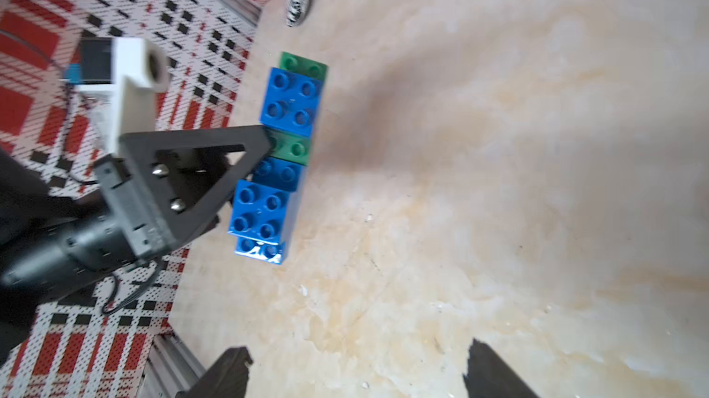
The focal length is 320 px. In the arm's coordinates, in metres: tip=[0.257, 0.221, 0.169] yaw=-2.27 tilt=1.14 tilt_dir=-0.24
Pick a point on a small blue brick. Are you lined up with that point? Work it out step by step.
Small blue brick: pixel (279, 174)
Spot straight below the gripper: (531, 373)
Offset right in the image ≈ -0.084 m
Offset up in the image ≈ 0.107 m
Image right, in the arm's axes = (cos(yaw), sin(yaw)) = (cos(-2.27), sin(-2.27)) = (-0.644, -0.765)
Image up, in the arm's axes = (-sin(yaw), cos(yaw)) = (0.765, -0.644)
Move = offset right × image right + offset up × image up = -0.084 × (-0.644, -0.765) + 0.107 × (0.765, -0.644) = (0.136, -0.005) m
Goal = tip + move = (0.257, 0.221) + (0.136, -0.005) = (0.393, 0.216) m
Length of the move = √(0.136² + (-0.005)²) = 0.136 m
Lined up (within 0.02 m)? 0.136 ≥ 0.02, so no
